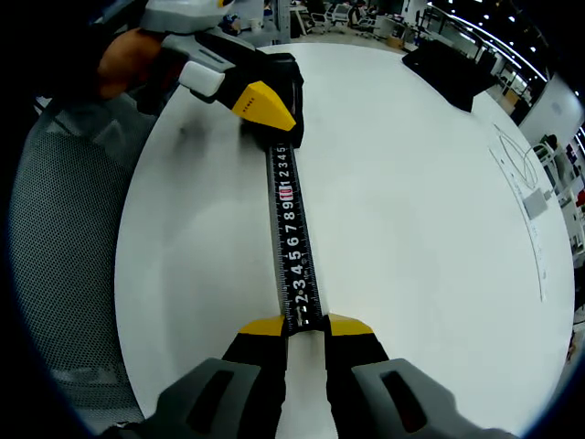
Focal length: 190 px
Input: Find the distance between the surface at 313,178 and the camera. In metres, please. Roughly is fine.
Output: The surface at 313,178 sits about 0.17 m away.
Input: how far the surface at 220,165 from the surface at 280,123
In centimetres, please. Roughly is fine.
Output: 8 cm or so.
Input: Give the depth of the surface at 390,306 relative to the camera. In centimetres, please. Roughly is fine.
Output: 13 cm or so.
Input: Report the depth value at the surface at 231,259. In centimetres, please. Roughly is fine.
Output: I'd say 14 cm.
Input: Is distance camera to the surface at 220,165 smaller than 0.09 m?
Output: No.
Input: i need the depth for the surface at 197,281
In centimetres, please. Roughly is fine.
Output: Estimated at 13 cm.
